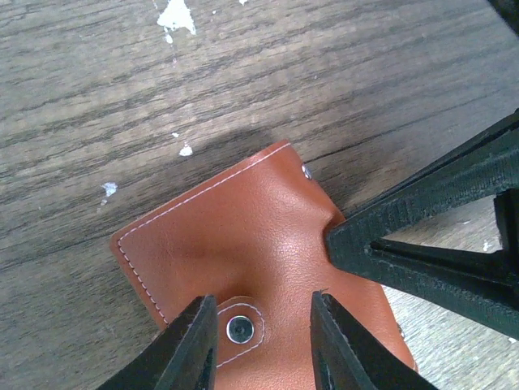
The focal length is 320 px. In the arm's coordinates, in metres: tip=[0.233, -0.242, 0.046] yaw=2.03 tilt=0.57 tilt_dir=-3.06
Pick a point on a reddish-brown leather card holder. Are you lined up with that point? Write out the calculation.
Reddish-brown leather card holder: pixel (240, 240)
Where the gripper would land: (252, 300)
Offset right in the image ≈ -0.004 m
Offset up in the image ≈ 0.021 m
Image right, in the arm's axes = (cos(yaw), sin(yaw)) = (cos(2.03), sin(2.03)) = (-0.443, 0.896)
Image up, in the arm's axes = (-sin(yaw), cos(yaw)) = (-0.896, -0.443)
Move = offset right · image right + offset up · image up = -0.004 · (-0.443, 0.896) + 0.021 · (-0.896, -0.443) = (-0.017, -0.013) m
New position = tip + move = (0.233, -0.242) + (-0.017, -0.013) = (0.216, -0.255) m
Length of the move = √((-0.017)² + (-0.013)²) = 0.021 m
Lined up (within 0.02 m)? 0.021 ≥ 0.02, so no
